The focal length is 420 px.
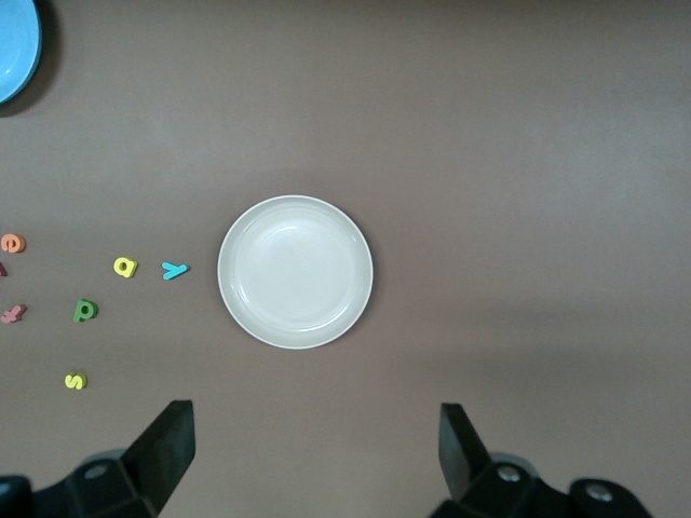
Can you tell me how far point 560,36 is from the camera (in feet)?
1.683

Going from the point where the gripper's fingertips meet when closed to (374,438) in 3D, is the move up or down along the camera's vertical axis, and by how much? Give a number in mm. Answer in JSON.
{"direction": "down", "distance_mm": 188}

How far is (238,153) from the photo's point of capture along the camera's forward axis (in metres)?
0.540

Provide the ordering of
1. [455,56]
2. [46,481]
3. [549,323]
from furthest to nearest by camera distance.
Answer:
1. [46,481]
2. [549,323]
3. [455,56]

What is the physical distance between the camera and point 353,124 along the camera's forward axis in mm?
532

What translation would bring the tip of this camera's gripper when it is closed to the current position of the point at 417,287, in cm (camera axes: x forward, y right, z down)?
(39.0, 10.2, -2.4)

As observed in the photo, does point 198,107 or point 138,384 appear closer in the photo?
point 198,107

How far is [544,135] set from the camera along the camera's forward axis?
1.728ft

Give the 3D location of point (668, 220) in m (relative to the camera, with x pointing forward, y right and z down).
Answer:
(0.535, 0.415, -0.052)

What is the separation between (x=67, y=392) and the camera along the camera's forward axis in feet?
1.923

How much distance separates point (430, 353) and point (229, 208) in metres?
0.330

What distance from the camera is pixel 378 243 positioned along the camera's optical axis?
0.548 meters

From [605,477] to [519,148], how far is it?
46.8cm

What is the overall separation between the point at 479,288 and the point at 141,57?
0.529 meters

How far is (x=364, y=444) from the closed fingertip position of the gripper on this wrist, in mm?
463

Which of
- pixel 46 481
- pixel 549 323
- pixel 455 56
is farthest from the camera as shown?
pixel 46 481

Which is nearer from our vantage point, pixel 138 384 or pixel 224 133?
pixel 224 133

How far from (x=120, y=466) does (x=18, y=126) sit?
24.19 inches

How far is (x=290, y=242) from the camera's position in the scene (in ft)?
1.787

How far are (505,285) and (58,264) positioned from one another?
0.603 metres

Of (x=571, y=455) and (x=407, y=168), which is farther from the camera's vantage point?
(x=571, y=455)

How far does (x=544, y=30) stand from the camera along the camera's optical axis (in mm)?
513

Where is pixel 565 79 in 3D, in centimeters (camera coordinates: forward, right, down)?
(51.8, 27.2, -22.7)

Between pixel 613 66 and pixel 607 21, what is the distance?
5.5cm

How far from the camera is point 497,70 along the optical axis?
20.45 inches

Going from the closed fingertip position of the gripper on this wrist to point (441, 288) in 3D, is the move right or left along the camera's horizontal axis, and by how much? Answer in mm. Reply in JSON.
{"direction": "right", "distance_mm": 133}

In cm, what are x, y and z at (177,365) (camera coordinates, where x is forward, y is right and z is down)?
(57.7, -23.6, 14.5)
